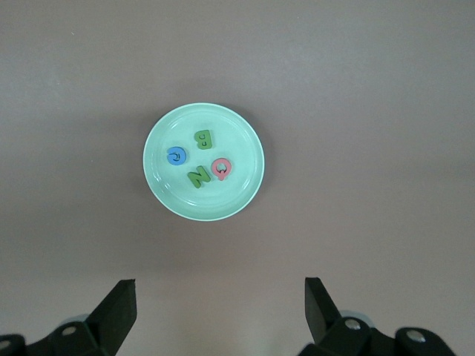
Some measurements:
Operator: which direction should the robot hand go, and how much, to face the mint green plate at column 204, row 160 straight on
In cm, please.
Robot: 4.5 cm left / 5.3 cm up
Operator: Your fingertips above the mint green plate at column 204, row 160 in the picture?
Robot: no
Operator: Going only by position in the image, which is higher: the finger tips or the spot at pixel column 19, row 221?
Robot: the spot at pixel column 19, row 221
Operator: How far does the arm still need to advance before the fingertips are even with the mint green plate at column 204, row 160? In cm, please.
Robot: 33.3 cm
